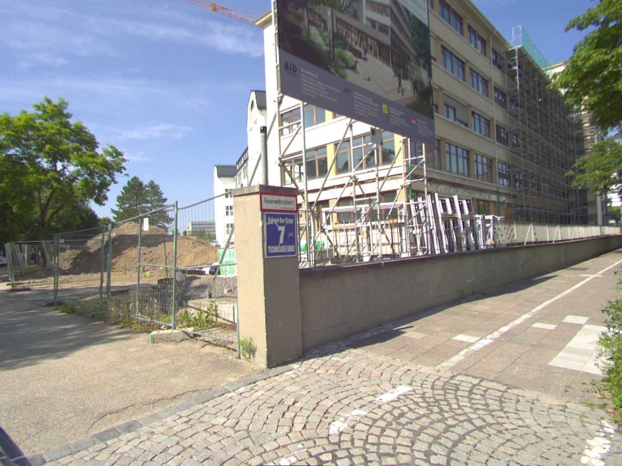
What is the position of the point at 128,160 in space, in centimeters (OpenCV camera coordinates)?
(-1337, -520, 2783)

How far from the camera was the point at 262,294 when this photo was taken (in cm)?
1004

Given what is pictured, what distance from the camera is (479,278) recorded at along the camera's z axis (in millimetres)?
9021

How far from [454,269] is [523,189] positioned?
37.1 m

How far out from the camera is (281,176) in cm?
3345

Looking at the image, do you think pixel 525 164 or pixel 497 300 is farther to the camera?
pixel 525 164

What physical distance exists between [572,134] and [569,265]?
60000 millimetres

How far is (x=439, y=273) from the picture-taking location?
753cm

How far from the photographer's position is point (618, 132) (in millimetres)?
21956

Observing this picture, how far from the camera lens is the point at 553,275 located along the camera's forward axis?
1233 centimetres

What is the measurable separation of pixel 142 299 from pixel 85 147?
70.1 ft

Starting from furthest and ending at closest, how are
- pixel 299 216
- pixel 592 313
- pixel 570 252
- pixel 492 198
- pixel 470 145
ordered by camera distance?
pixel 492 198
pixel 470 145
pixel 570 252
pixel 592 313
pixel 299 216

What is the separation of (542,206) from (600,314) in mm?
51790

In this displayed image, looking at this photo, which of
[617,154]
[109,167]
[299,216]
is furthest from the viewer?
[109,167]

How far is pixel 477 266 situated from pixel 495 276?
1291 millimetres

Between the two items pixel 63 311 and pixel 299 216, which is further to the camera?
pixel 63 311

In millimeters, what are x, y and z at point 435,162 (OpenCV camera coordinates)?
(9529, -5298, 30275)

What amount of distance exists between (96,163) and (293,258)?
25478 mm

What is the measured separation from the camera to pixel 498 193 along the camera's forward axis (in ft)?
129

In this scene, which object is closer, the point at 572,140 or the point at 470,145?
the point at 470,145

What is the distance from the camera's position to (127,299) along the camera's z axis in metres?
10.7

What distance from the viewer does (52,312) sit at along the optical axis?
912cm

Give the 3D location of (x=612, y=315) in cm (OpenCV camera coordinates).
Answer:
(485, 130, 650)
